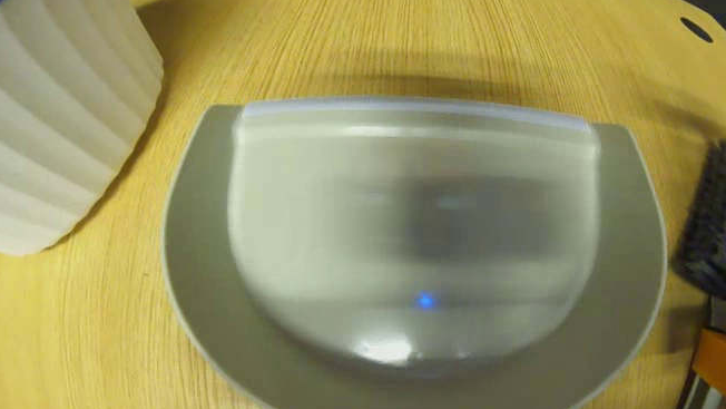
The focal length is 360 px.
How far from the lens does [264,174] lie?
0.17 metres

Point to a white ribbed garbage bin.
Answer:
[28, 110]

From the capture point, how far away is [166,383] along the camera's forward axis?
165 millimetres

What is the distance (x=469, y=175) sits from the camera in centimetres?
15.6

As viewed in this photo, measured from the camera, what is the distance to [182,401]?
16.0 cm

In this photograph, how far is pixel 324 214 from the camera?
159 millimetres

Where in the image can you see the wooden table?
(77, 378)

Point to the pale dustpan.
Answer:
(418, 233)
